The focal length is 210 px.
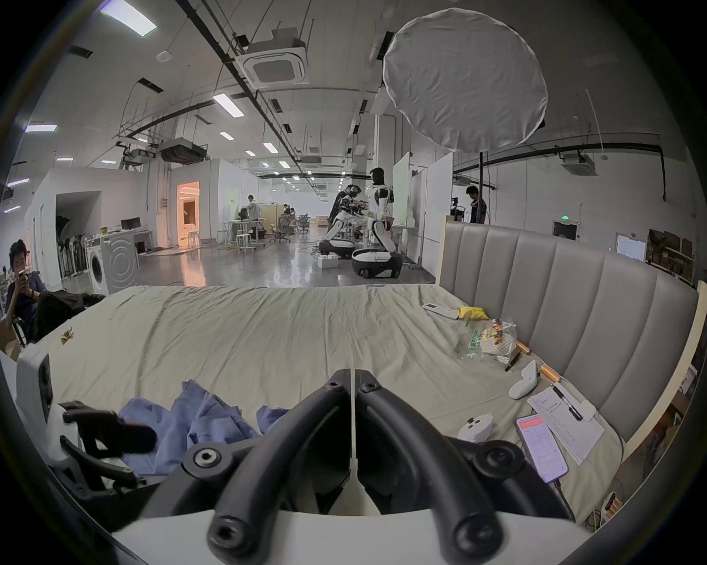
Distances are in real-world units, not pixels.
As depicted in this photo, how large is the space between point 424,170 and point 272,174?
533.8 cm

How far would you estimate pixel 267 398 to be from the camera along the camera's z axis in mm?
353

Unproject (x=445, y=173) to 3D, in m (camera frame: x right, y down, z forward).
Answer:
(1.225, -1.478, 2.394)

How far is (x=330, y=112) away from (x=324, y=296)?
7.016 meters

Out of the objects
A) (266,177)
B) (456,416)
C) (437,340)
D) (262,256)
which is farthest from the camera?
(266,177)

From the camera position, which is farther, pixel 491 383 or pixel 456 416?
pixel 491 383

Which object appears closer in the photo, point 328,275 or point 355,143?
point 328,275

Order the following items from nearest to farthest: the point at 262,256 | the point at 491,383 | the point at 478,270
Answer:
the point at 491,383 < the point at 478,270 < the point at 262,256

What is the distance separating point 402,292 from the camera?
0.971 metres

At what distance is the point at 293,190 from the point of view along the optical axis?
21.224 ft

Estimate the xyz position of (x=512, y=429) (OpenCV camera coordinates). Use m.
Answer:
(0.306, 0.282, 0.258)

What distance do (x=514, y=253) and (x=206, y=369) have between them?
0.955m

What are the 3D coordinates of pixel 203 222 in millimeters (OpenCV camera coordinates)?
(-4899, -1976, 5497)

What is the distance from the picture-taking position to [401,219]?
3.718 m

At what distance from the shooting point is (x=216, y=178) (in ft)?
17.222

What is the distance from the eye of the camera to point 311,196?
6.606 meters

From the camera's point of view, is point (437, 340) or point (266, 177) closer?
point (437, 340)

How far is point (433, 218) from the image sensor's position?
2.935m

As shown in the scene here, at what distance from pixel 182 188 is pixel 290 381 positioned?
26.449 feet

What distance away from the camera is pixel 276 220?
617.8 centimetres

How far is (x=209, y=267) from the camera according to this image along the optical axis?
3.515 metres

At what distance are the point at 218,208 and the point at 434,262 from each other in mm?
6403

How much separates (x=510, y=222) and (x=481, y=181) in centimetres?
564.9
